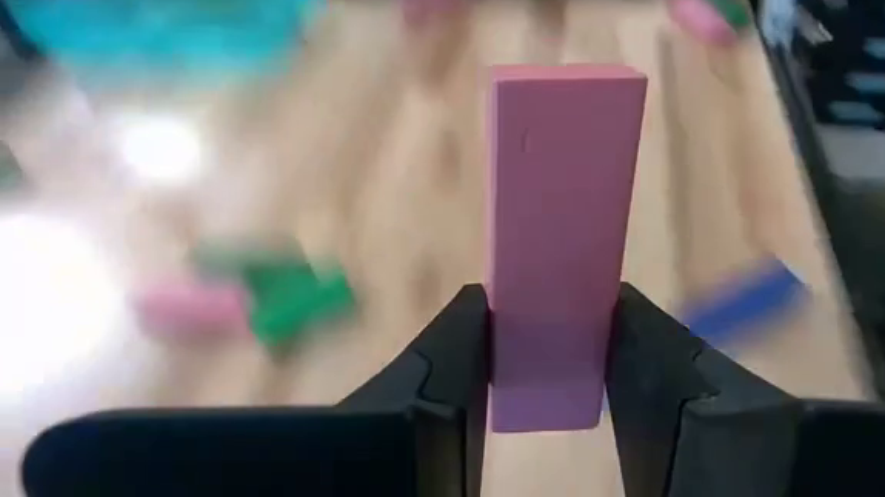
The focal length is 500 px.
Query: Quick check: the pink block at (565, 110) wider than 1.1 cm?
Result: Yes.
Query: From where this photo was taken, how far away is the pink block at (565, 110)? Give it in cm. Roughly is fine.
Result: 8 cm.
